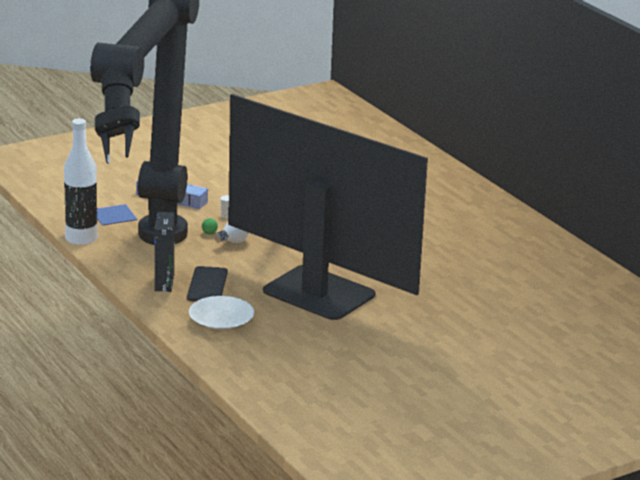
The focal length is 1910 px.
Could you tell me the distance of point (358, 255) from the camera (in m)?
4.221

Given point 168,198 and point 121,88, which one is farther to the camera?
point 168,198

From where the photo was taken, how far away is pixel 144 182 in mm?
4471

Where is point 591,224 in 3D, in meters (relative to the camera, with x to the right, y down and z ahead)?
(0.652, -0.037, 4.578)

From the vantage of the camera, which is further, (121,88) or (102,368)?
(102,368)

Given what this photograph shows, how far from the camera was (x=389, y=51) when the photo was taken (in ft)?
17.048

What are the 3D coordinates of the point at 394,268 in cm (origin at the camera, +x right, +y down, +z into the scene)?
(16.3, 6.2, 417.0)

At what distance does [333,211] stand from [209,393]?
526mm

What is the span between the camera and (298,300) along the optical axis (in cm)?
428.6

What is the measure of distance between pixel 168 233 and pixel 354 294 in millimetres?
443

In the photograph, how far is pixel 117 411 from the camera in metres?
5.321

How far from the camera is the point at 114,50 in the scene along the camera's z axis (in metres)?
4.195

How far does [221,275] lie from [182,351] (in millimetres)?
343

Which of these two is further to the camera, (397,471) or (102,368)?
(102,368)

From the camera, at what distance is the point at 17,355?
5.575 m

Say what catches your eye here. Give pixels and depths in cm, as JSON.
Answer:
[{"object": "bottle", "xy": [80, 190], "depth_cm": 445.2}, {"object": "box", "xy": [164, 251], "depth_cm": 427.5}]

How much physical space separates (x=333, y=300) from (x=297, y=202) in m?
0.235

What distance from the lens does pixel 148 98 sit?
7.330 m
